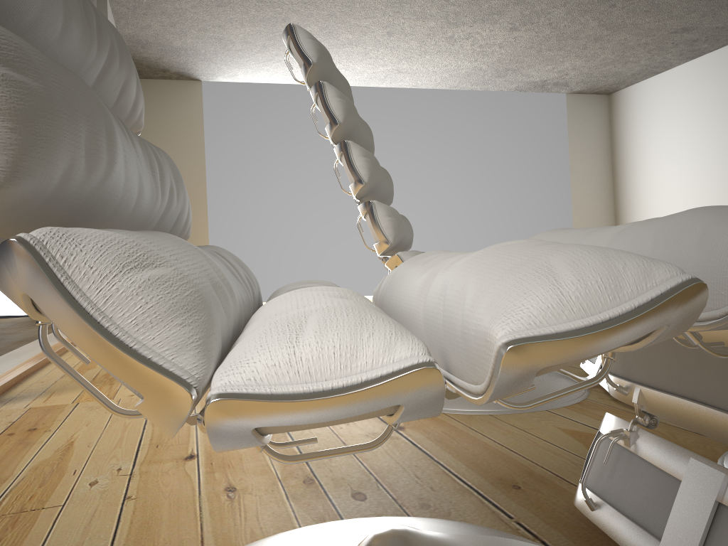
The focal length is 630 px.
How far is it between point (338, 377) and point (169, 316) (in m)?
0.09

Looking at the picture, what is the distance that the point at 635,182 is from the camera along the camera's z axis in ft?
25.9

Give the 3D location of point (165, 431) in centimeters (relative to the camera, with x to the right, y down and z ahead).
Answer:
(-11, 10, 35)

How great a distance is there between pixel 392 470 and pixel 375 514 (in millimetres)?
191

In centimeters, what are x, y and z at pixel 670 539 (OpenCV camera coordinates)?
(31, 29, 64)

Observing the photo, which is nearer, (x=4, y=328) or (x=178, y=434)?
(x=178, y=434)

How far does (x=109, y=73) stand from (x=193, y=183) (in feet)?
20.9

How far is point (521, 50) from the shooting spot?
6.37m

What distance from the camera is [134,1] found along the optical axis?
15.8 feet

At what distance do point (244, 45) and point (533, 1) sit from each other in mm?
2592

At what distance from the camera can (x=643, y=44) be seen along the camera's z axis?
635 cm

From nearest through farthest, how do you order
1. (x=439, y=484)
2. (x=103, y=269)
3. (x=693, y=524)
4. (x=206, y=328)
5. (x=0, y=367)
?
(x=103, y=269), (x=206, y=328), (x=693, y=524), (x=439, y=484), (x=0, y=367)

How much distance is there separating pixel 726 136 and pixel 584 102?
79.3 inches

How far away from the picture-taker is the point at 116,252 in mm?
332

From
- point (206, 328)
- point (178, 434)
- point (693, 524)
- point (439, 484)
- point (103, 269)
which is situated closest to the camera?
point (103, 269)

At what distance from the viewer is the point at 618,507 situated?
2.50ft

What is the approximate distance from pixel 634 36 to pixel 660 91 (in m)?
1.60

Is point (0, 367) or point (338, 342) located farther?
point (0, 367)

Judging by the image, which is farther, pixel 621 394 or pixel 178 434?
pixel 178 434

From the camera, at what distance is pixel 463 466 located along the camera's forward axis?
1.11 meters

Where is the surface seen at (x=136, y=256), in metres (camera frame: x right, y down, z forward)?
(-0.12, 0.00, 0.34)

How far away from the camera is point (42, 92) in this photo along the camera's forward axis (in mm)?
351

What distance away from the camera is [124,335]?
0.31 m
